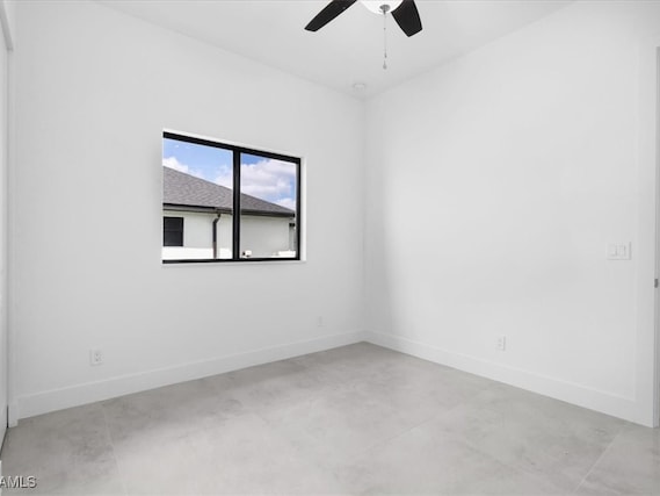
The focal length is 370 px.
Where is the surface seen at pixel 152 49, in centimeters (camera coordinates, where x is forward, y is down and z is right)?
(293, -160, -143)

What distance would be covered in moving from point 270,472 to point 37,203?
90.7 inches

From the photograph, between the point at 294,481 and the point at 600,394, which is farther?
the point at 600,394

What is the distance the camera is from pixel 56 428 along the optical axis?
228cm

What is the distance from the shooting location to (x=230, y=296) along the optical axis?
134 inches

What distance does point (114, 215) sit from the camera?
2764 millimetres

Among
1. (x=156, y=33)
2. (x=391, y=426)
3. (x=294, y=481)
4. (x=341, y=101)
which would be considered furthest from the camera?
(x=341, y=101)

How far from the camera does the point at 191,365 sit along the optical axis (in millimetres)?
3142

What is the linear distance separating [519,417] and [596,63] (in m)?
2.55

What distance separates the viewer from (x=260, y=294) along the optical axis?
3613mm

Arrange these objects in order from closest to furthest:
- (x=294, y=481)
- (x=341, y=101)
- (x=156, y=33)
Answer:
(x=294, y=481)
(x=156, y=33)
(x=341, y=101)

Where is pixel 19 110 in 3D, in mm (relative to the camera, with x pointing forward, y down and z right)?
(2397, -905, -2056)

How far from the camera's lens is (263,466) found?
1916mm

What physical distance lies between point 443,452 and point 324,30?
3212 millimetres

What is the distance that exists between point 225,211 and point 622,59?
3.32 metres

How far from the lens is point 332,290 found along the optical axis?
4.22 metres

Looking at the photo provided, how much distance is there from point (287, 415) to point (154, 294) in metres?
1.45

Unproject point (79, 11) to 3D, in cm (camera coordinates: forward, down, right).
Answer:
(261, -170, -180)

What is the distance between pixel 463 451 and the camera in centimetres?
206

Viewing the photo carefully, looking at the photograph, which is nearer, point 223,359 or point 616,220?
point 616,220

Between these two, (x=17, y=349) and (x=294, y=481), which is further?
(x=17, y=349)

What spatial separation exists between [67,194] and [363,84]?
3039mm

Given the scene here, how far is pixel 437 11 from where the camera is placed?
2796mm
